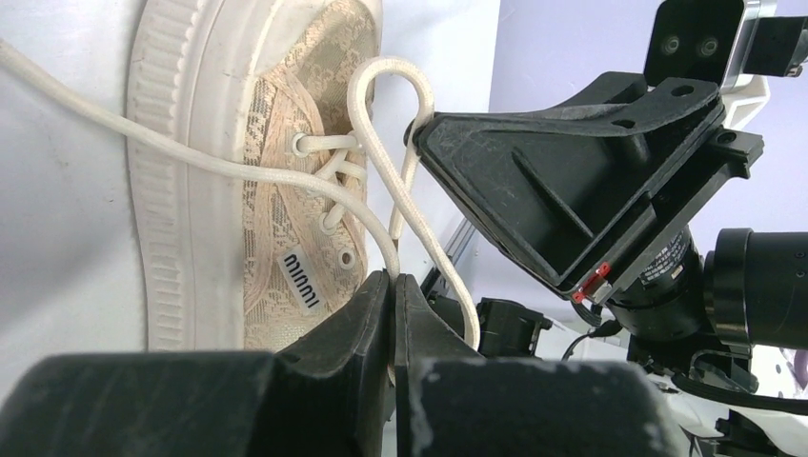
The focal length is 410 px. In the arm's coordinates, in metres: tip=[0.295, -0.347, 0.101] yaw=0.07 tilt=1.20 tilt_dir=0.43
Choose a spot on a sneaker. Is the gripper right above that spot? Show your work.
Sneaker: at (245, 64)
Spot straight below the gripper: (322, 259)
Offset right in the picture ~ 0.001 m
Offset up in the picture ~ 0.069 m
Picture right, in the arm's axes = (cos(yaw), sin(yaw)) = (cos(0.07), sin(0.07)) = (0.998, 0.070)
Picture up, in the arm's axes = (-sin(yaw), cos(yaw)) = (-0.070, 0.998)
Move = offset right * picture right + offset up * picture up = 0.001 * (0.998, 0.070) + 0.069 * (-0.070, 0.998) = (-0.004, 0.069) m
Target = tip + move = (0.295, -0.347) + (-0.004, 0.069) = (0.291, -0.278) m
Distance to move = sqrt((-0.004)**2 + 0.069**2) = 0.069 m
Lined up (within 0.02 m)? 0.069 >= 0.02, so no
